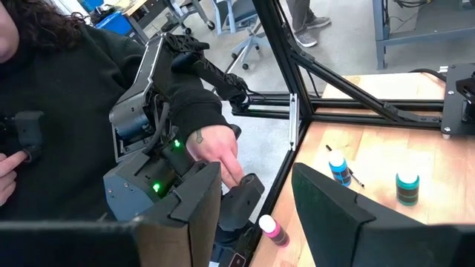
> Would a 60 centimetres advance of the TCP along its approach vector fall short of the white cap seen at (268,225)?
No.
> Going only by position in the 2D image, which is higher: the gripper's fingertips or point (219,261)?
In the 2D image, the gripper's fingertips appear higher than point (219,261).
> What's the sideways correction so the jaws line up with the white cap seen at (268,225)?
4.8 centimetres to the right, more or less.
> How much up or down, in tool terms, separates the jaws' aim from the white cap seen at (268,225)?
Move 26.6 centimetres down.
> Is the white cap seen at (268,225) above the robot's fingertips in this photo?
No.
